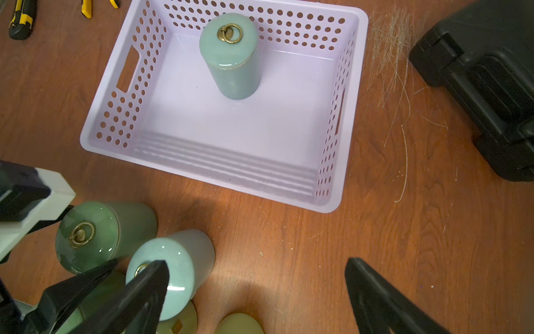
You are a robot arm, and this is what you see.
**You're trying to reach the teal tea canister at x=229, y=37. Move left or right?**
Relative to the gripper, the teal tea canister at x=229, y=37 is on the left.

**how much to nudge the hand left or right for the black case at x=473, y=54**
The horizontal offset in the image from the tool tip to the black case at x=473, y=54 is 274 millimeters right.

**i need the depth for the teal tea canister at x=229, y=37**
In this image, the depth of the teal tea canister at x=229, y=37 is roughly 236 millimeters.

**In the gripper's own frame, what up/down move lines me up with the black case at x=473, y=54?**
In the gripper frame, the vertical correction needed to align with the black case at x=473, y=54 is 97 millimeters up.

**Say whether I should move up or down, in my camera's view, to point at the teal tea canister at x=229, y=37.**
For pointing at the teal tea canister at x=229, y=37, the required shift in the wrist image is up.

